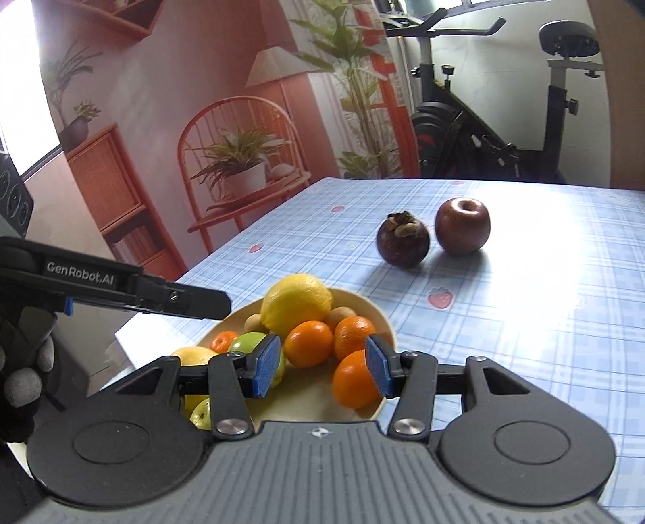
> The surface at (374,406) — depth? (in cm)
17.8
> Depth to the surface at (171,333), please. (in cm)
35.9
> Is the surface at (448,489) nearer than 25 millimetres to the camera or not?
no
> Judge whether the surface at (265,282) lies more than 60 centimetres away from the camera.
no
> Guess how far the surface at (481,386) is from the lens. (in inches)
2.6
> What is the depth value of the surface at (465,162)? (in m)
1.082
